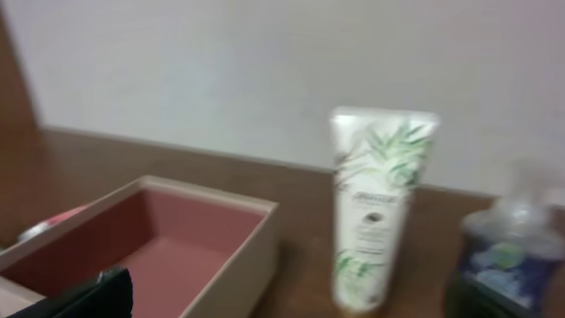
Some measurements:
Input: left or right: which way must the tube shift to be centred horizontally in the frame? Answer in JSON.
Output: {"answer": "left"}
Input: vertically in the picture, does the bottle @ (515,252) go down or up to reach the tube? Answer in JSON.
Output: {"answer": "up"}
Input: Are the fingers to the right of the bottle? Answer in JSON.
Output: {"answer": false}
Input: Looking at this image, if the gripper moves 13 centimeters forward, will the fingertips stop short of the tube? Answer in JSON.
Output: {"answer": true}
